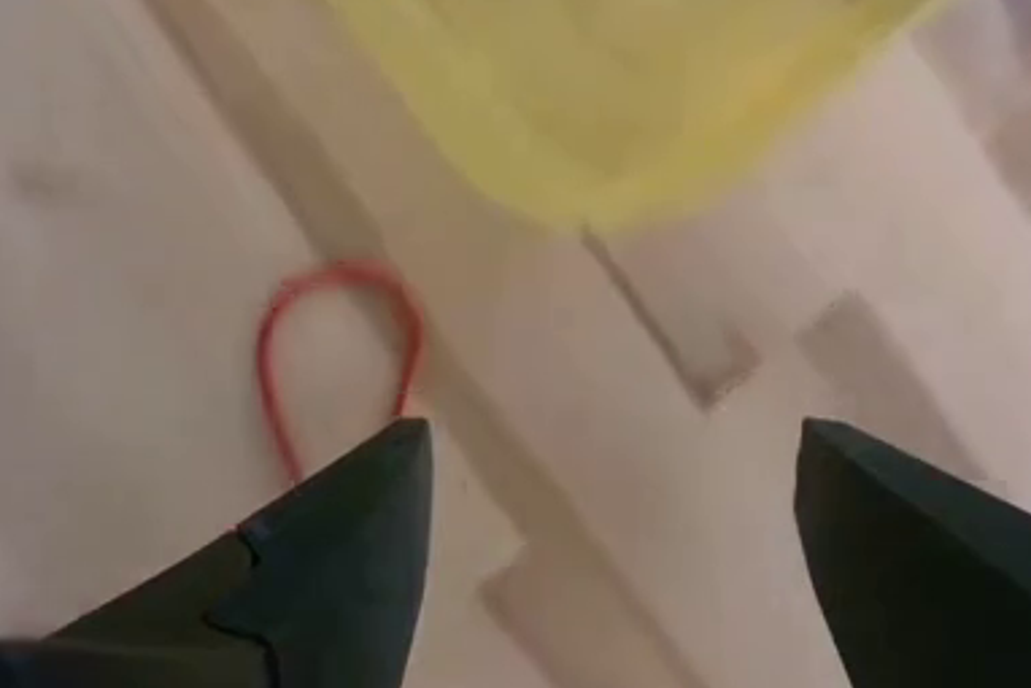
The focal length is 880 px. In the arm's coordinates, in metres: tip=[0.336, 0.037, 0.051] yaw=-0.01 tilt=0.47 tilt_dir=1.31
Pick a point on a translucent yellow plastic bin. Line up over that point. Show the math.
Translucent yellow plastic bin: pixel (603, 66)
Where the gripper would land: (563, 443)
Gap right in the image ≈ 0.007 m
Gap up in the image ≈ 0.076 m
Image right, in the arm's axes = (cos(yaw), sin(yaw)) = (cos(-0.01), sin(-0.01)) = (1.000, -0.010)
Image up, in the arm's axes = (-sin(yaw), cos(yaw)) = (0.010, 1.000)
Move = gap right × image right + gap up × image up = 0.007 × (1.000, -0.010) + 0.076 × (0.010, 1.000) = (0.008, 0.076) m
Target = tip + move = (0.336, 0.037) + (0.008, 0.076) = (0.344, 0.113) m
Distance to move = √(0.008² + 0.076²) = 0.076 m
Lined up already (within 0.02 m)? 0.076 ≥ 0.02, so no
